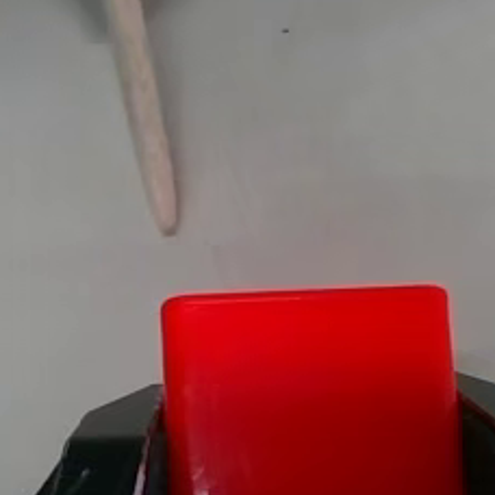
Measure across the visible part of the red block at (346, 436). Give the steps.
Actual span: about 2.8 cm
Edges: (171, 444), (459, 432)
Span in the image = sqrt((459 - 171)^2 + (444 - 432)^2) = 288 px
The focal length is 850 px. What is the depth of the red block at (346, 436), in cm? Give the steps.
Distance from the camera = focal length * actual span / span in the image = 850 * 2.8 / 288 = 8.3 cm
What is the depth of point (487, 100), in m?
0.120
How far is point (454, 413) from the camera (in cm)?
8.2
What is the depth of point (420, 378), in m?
0.082
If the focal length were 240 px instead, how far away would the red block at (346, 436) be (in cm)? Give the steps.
Distance from the camera = focal length * actual span / span in the image = 240 * 2.8 / 288 = 2.3 cm
